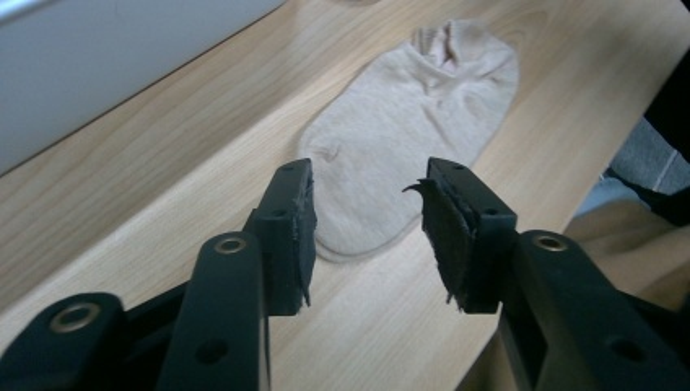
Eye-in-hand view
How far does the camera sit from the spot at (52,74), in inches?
approximately 4.5 in
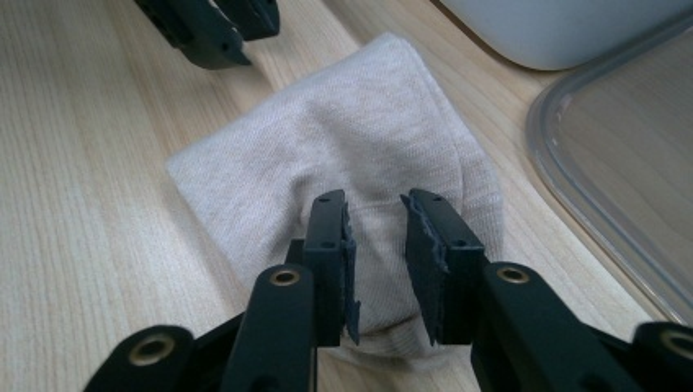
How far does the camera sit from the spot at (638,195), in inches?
approximately 5.0 in
